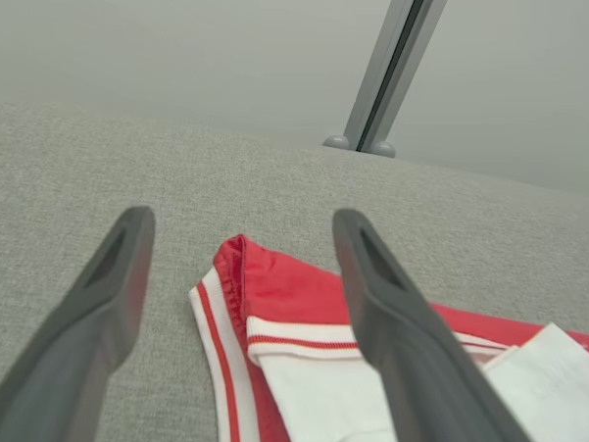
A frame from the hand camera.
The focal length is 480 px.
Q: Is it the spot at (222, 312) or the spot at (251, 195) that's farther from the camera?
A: the spot at (251, 195)
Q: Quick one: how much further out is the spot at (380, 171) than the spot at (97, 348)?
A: 32.3 centimeters
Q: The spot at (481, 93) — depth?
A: 71.4 centimeters
